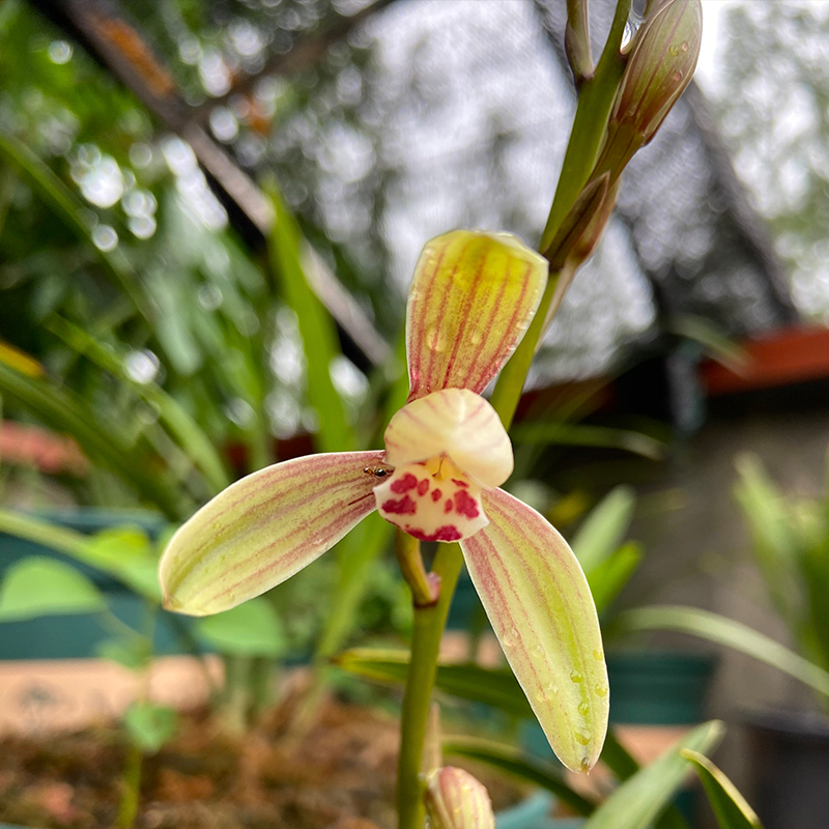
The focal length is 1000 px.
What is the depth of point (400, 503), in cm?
10.5
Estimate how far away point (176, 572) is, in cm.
10.5
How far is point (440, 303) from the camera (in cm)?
10.8
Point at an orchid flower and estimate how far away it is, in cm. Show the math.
Pixel: (429, 495)
Endpoints: (425, 247), (566, 765)
Size in pixels = sqrt((566 - 425)**2 + (765 - 247)**2) = 537 px
Actual size ~ 5.8 cm
Distance = focal length * actual size / size in pixels = 1000 * 5.8 / 537 = 10.8 cm
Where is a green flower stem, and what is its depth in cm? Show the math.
Pixel: (503, 404)
Endpoints: (403, 827), (627, 0)
Size in pixels = sqrt((627 - 403)**2 + (827 - 0)**2) = 857 px
Actual size ~ 9.4 cm
Distance = focal length * actual size / size in pixels = 1000 * 9.4 / 857 = 11.0 cm
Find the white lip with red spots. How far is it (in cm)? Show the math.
Pixel: (432, 502)
Endpoints: (374, 488), (488, 519)
Size in pixels = sqrt((488 - 374)**2 + (519 - 488)**2) = 118 px
Actual size ~ 1.2 cm
Distance = focal length * actual size / size in pixels = 1000 * 1.2 / 118 = 10.2 cm
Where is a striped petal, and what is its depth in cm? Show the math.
Pixel: (543, 624)
Endpoints: (495, 489), (593, 763)
Size in pixels = sqrt((593 - 495)**2 + (763 - 489)**2) = 291 px
Actual size ~ 3.1 cm
Distance = focal length * actual size / size in pixels = 1000 * 3.1 / 291 = 10.7 cm
